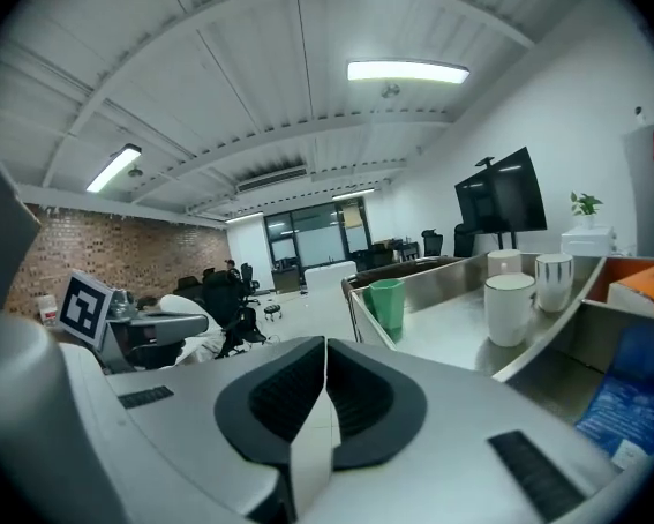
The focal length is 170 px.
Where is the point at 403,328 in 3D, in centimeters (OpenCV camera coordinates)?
(15.5, 13.7, 33.0)

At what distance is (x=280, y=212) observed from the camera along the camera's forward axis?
462.0cm

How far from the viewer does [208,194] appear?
307.8cm

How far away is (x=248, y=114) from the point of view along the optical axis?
5.132 feet

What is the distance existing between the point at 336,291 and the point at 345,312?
1.431 meters

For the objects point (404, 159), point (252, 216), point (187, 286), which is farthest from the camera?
point (252, 216)

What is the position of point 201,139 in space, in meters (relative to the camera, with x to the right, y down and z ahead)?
(-1.677, -1.609, 1.693)

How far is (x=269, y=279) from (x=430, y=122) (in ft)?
16.340

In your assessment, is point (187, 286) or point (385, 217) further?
point (385, 217)

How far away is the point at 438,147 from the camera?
242.0 centimetres

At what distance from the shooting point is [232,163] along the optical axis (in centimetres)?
253.1

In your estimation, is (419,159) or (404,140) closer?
(404,140)

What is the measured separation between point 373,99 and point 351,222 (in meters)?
3.155

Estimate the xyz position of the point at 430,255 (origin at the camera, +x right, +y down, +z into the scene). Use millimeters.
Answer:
(1977, -106, 3026)

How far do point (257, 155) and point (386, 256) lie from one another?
2.764 meters

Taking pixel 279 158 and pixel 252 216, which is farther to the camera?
pixel 252 216

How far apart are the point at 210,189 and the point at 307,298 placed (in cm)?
327.7

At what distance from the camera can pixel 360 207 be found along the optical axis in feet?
15.166

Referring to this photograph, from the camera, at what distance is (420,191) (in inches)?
134.75

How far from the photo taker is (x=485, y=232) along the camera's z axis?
5.310 ft

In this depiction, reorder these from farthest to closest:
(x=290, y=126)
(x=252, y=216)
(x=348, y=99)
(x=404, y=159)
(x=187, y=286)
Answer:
(x=252, y=216) > (x=404, y=159) > (x=187, y=286) > (x=290, y=126) > (x=348, y=99)

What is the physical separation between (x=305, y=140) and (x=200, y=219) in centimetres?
357.2

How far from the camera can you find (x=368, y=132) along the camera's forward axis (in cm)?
229.8
